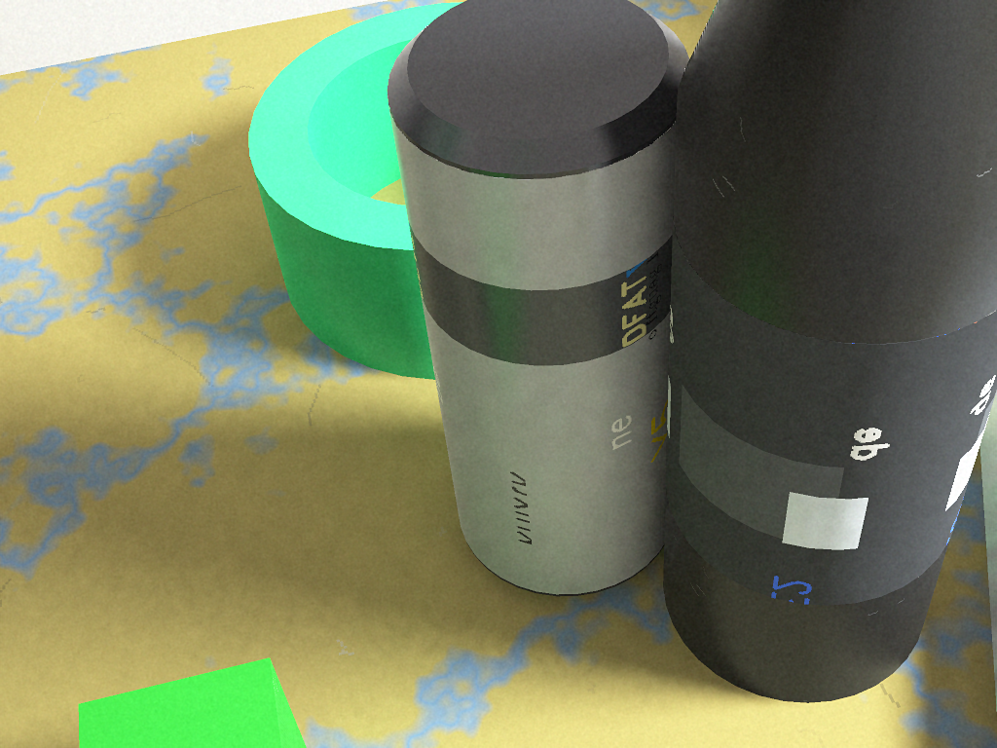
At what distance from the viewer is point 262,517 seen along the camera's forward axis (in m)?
0.333

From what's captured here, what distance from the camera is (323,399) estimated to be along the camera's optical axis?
1.174 feet

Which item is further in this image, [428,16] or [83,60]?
[83,60]

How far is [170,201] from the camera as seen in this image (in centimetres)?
41.9

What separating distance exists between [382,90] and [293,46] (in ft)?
0.309

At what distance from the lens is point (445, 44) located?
23.1 centimetres

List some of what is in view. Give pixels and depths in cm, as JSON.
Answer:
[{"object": "can", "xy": [546, 275], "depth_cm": 22.9}]

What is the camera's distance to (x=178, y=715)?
0.824 ft

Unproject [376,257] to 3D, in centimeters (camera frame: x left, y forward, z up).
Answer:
(3.0, 32.8, 2.9)

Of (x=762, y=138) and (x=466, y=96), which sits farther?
(x=466, y=96)

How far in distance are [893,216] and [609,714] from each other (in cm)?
14.6

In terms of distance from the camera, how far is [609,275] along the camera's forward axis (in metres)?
0.232

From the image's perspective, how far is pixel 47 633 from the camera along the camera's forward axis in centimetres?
31.5

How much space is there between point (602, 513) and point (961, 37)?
0.139 metres

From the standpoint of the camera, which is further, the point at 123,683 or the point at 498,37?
the point at 123,683

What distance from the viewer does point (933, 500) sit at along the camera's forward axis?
240 mm

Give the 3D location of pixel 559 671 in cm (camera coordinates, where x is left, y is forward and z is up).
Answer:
(-1.4, 29.8, -6.7)

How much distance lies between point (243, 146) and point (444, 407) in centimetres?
18.9
